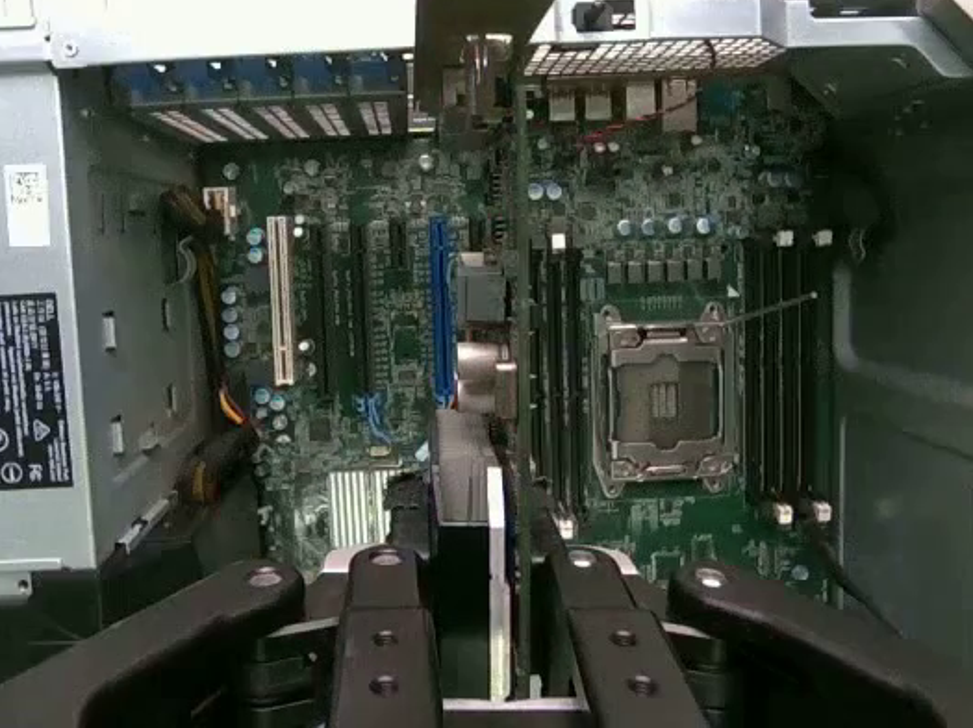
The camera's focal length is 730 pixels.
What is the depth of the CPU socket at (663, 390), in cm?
39.1
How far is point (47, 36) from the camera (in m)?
0.23
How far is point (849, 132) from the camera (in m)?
0.36
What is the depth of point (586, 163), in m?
0.38
